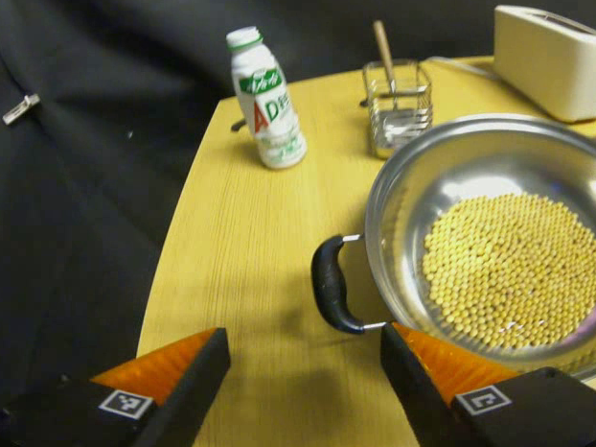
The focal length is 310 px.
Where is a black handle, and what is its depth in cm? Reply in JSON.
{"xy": [329, 286], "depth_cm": 18.4}
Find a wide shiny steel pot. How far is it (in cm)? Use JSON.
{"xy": [487, 154], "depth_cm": 28.1}
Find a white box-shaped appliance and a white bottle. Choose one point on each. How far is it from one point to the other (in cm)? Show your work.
White box-shaped appliance: pixel (529, 54), depth ≈ 34.6 cm
White bottle: pixel (261, 89), depth ≈ 32.4 cm
Offset in the image plane ≈ 43.8 cm
Depth offset = 34.6 − 32.4 = 2.2 cm
Distance = √(offset in the image plane² + depth offset²) = √(43.8² + 2.2²) = 43.9 cm
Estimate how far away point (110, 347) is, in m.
0.508
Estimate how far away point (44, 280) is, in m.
0.425
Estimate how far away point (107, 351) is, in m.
0.492
